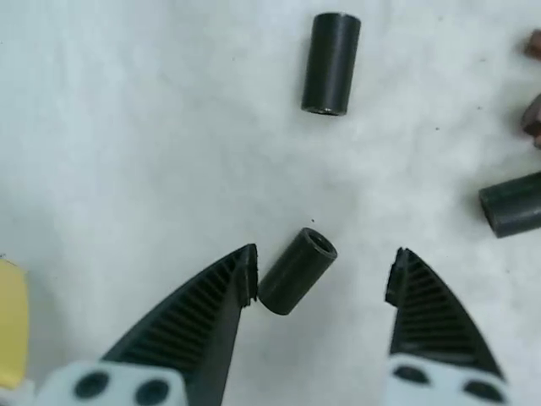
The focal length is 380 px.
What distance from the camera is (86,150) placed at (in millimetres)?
196

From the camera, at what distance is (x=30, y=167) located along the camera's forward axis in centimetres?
20.9

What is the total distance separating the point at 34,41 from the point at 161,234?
0.403ft

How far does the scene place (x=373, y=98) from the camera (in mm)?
151

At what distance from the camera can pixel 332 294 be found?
6.48 inches

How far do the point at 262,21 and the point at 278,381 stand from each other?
159 mm

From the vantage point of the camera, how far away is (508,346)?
0.477 ft

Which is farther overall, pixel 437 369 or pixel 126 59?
pixel 126 59

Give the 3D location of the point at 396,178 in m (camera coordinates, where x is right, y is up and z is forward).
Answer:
(0.047, 0.010, 0.152)

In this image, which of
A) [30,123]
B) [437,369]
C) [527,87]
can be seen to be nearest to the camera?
[437,369]

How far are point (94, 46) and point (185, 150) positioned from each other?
0.070 meters

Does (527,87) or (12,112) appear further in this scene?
(12,112)

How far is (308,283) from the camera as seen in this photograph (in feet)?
0.524

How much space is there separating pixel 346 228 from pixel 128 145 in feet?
0.370

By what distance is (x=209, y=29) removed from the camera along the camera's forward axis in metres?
0.169

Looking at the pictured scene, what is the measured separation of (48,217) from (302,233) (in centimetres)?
14.5

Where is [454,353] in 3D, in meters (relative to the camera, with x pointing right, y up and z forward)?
(0.038, -0.033, 0.084)

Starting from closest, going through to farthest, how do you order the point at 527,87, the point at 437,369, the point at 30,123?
1. the point at 437,369
2. the point at 527,87
3. the point at 30,123

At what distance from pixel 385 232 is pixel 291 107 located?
0.213ft

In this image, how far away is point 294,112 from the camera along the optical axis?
6.35 inches

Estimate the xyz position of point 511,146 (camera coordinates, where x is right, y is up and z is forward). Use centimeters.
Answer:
(8.6, 2.1, 14.1)

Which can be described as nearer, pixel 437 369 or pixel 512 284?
pixel 437 369

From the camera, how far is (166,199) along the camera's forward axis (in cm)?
18.5
